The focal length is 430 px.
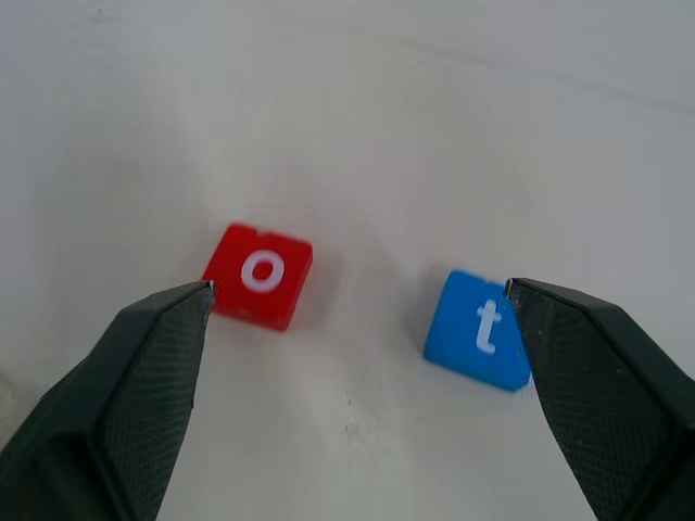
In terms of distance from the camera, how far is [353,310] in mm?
159

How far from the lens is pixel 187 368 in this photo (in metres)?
0.09

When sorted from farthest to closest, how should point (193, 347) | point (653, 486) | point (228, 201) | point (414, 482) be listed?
point (228, 201) → point (414, 482) → point (193, 347) → point (653, 486)

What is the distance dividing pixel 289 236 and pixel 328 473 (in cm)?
8.2

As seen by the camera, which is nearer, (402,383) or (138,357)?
(138,357)

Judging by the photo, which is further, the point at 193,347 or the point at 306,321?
the point at 306,321

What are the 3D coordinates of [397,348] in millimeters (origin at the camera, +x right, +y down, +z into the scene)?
(20, 31, 151)

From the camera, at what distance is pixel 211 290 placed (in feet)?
0.35

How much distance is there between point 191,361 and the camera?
0.294 ft

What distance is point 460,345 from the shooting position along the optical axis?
0.472 feet

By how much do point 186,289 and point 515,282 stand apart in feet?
0.25

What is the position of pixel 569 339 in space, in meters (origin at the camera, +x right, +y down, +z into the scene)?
(0.041, 0.014, 0.077)

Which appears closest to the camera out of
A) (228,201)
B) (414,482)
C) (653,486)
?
(653,486)

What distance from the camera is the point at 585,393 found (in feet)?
0.24

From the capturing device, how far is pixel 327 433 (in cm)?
13.8

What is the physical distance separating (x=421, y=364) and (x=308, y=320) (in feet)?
0.14

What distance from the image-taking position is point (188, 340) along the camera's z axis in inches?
3.44

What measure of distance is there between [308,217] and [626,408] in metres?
0.13

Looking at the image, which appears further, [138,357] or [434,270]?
[434,270]

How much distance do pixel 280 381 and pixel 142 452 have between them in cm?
8.0

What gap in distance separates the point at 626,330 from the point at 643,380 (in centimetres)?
1.1

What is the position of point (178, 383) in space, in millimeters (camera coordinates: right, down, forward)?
(-31, 24, 81)

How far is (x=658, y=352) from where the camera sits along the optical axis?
0.07 meters
